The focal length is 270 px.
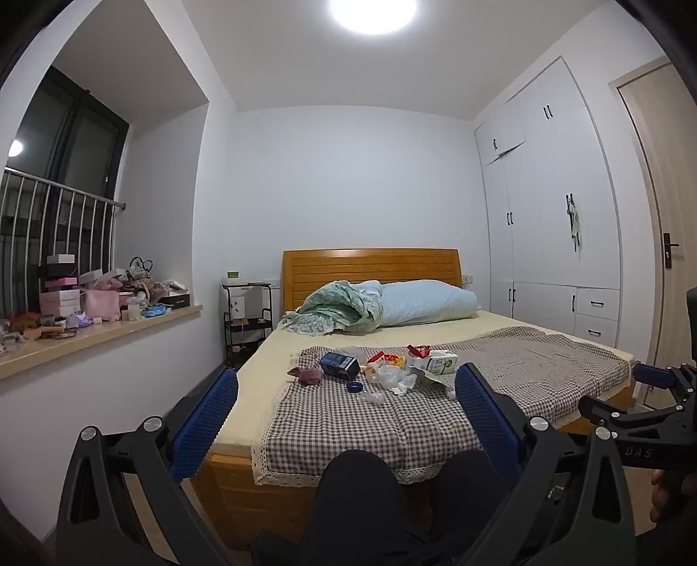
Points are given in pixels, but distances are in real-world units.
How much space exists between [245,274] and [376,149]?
6.119 feet

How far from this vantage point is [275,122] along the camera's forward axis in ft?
8.09

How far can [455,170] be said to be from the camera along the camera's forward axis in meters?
2.62

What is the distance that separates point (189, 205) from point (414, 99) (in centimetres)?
253.1

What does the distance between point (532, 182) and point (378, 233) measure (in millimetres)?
1584

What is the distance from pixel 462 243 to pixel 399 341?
1.73 metres

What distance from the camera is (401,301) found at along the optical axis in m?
1.88

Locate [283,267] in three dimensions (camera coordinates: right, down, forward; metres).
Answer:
(-0.585, -0.238, 2.470)

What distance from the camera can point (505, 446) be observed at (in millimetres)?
78

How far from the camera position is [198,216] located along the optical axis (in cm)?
178.2

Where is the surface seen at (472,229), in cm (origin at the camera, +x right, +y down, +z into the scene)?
(138.9, -69.2, 265.0)

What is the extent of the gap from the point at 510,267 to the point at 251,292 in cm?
250.8

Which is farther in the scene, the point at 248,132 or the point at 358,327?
the point at 248,132

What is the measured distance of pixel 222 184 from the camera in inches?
87.01

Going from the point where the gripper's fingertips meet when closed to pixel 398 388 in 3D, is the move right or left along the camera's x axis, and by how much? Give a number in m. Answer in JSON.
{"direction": "right", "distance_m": 0.158}

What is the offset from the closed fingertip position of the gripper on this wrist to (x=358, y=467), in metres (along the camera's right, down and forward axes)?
(0.023, 0.266, 0.259)

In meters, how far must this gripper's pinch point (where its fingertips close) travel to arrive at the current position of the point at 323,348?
1.11

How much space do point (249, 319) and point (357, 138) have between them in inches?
84.78

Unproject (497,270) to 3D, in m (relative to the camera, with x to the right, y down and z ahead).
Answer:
(1.627, -0.239, 2.547)

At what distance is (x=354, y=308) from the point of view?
1.62m

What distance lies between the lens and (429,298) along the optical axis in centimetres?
189.7

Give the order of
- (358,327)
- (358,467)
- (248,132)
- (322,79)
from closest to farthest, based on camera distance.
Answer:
(358,467) → (358,327) → (322,79) → (248,132)

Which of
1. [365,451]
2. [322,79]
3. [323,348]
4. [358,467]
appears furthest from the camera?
[322,79]

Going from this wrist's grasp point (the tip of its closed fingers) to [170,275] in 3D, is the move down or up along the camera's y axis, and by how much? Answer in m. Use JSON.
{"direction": "up", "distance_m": 0.157}

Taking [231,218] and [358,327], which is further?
[231,218]

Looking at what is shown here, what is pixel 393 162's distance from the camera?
2567mm

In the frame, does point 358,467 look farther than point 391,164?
No
